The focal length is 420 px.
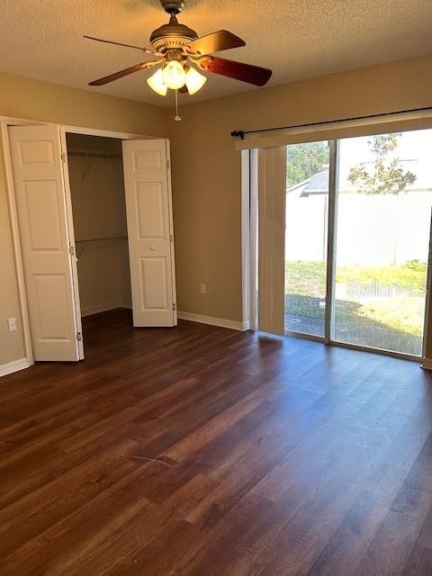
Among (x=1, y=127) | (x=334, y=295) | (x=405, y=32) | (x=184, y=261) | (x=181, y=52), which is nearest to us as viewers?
(x=181, y=52)

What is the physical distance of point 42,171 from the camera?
3.71 metres

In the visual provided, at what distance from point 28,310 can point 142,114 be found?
2626 mm

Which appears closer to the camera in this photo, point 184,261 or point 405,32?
point 405,32

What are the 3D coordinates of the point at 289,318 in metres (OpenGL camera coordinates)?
(0.82, -0.34, -4.69)

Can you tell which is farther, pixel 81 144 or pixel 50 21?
pixel 81 144

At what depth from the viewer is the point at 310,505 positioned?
2100 millimetres

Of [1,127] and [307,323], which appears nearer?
[1,127]

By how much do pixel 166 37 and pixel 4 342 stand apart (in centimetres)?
293

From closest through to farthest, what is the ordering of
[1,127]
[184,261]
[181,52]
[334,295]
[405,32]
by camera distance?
1. [181,52]
2. [405,32]
3. [1,127]
4. [334,295]
5. [184,261]

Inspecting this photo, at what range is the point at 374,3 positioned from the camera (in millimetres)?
2465

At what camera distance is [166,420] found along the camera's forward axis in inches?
116

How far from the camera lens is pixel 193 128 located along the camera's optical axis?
4.95 m

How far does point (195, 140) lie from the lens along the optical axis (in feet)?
16.3

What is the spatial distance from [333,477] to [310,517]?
0.35 m

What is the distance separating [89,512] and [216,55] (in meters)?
3.29

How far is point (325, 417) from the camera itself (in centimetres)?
293

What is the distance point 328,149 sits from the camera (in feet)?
13.3

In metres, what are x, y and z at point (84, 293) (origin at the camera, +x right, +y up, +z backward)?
(-1.82, -0.08, -5.75)

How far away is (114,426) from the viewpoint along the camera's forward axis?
113 inches

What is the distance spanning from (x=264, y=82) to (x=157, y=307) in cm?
312

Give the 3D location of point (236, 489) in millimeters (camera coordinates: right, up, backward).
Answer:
(108, -1074, -2227)

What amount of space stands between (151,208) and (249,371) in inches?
88.8
